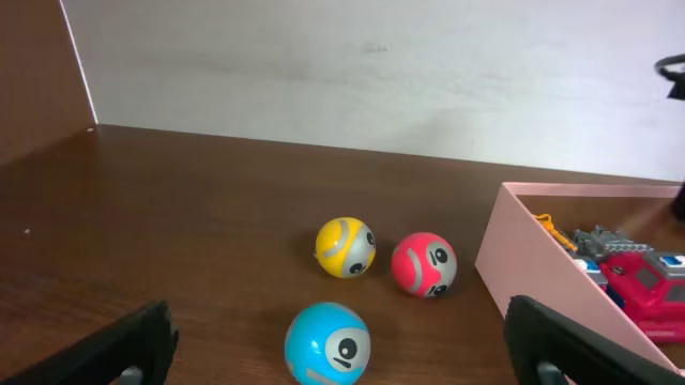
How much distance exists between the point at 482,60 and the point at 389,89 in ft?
0.494

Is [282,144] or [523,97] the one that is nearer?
[523,97]

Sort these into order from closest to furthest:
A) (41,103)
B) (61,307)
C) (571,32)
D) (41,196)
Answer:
(61,307)
(41,196)
(571,32)
(41,103)

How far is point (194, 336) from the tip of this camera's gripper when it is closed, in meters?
0.237

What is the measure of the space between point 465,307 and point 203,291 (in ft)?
0.800

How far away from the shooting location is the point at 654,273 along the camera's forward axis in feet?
0.908

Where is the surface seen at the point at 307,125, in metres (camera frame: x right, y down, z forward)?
(-0.067, -0.124, 0.632)

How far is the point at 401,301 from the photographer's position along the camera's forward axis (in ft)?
1.070

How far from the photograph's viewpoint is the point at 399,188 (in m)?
0.516

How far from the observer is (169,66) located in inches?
24.09

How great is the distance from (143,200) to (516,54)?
0.580 meters

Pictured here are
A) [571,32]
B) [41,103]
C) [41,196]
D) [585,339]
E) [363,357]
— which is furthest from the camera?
[41,103]

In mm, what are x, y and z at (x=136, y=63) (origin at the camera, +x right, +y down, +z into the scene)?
(-374, -234, 619)

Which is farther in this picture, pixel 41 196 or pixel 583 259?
pixel 41 196

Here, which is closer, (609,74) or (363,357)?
(363,357)

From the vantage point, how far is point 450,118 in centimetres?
59.2

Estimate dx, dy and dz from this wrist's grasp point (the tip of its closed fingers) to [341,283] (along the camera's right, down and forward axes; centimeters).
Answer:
(-0.1, 5.5, 24.7)

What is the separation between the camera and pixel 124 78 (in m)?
0.635

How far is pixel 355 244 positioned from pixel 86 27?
63.7 cm

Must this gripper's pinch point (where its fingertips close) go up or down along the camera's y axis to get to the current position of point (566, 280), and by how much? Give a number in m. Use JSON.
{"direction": "down", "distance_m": 0.024}

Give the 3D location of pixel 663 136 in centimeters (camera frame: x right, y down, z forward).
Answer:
(52.0, -9.4, 56.1)

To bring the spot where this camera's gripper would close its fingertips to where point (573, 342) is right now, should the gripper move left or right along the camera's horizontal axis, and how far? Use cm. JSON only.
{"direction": "right", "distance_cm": 4.7}

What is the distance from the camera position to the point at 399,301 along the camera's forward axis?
32.6 centimetres

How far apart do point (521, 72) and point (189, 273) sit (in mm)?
547

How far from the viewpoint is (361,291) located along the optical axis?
0.335 meters

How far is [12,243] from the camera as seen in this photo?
14.54 inches

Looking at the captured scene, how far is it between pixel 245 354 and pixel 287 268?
3.99 inches
